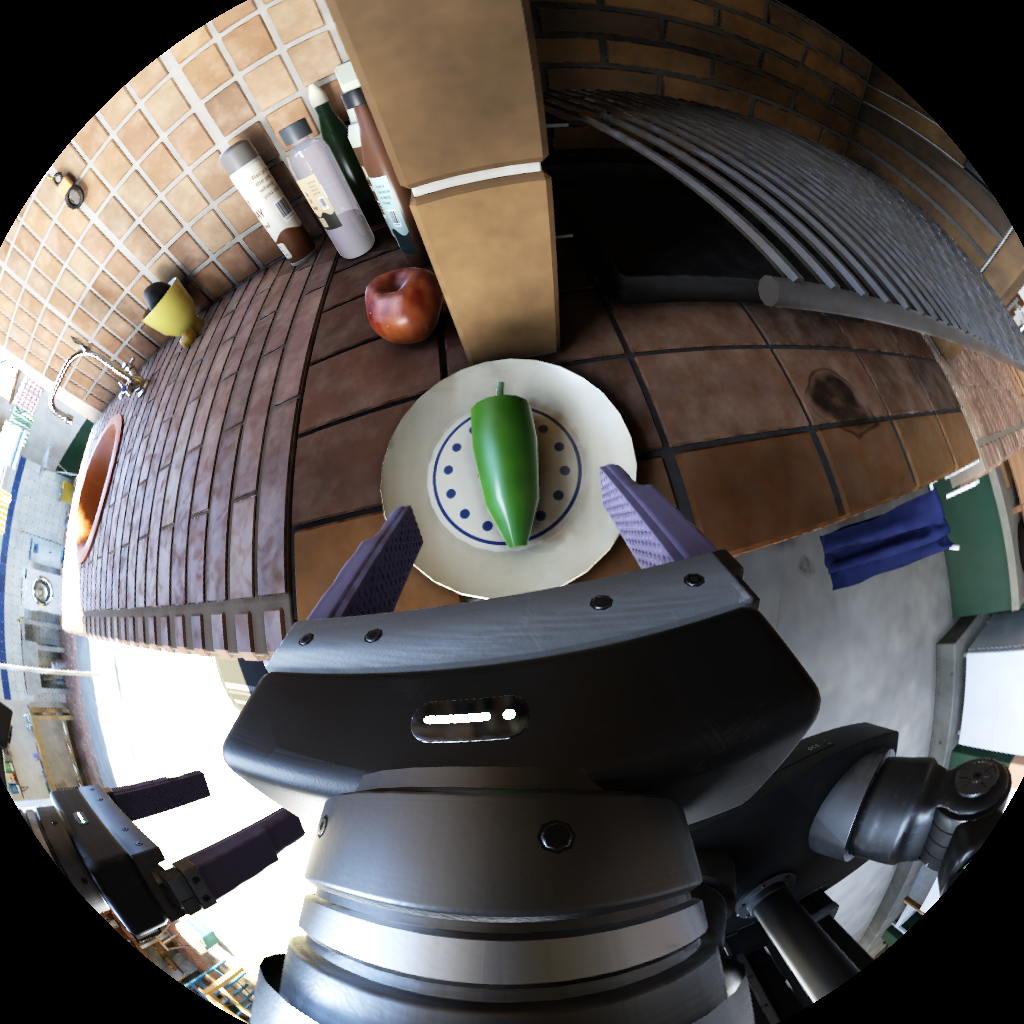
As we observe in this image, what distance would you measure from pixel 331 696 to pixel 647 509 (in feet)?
0.371

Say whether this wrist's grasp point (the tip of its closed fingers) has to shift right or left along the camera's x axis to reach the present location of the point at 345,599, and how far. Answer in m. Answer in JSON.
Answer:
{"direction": "left", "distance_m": 0.055}

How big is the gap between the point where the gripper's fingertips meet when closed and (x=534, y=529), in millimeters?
102

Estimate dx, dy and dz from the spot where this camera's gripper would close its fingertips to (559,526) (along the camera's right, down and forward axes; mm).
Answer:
(41, 15, 96)

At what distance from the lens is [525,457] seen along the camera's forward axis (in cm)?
25.7

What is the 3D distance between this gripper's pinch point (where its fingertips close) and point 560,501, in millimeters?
110

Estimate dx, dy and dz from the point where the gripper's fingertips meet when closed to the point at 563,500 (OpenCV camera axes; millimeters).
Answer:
(45, -6, 102)

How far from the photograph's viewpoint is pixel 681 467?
288mm

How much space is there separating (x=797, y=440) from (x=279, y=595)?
1.891 ft

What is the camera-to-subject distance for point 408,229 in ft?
1.118

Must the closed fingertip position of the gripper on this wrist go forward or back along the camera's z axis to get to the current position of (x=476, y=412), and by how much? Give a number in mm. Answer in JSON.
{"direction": "forward", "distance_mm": 84}

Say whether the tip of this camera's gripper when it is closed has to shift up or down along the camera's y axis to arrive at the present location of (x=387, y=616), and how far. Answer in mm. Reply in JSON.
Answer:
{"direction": "down", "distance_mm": 28}

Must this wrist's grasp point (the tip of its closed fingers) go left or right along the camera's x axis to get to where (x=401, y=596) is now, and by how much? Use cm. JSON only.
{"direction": "left", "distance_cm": 9.4}

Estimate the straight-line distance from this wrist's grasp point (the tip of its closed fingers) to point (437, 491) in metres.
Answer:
0.136

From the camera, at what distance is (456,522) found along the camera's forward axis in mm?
294

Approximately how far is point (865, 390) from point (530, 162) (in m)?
0.495

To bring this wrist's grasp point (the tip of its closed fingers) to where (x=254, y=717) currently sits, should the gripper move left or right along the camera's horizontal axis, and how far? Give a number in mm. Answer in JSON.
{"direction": "left", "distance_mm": 50}

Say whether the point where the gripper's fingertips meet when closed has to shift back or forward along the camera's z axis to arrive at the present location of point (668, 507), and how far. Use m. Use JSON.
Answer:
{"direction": "back", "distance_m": 0.067}

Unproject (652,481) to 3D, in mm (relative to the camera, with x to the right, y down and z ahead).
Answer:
(123, -27, 286)

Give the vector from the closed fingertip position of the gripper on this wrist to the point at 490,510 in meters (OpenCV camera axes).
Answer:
(-0.014, 0.002, 0.076)
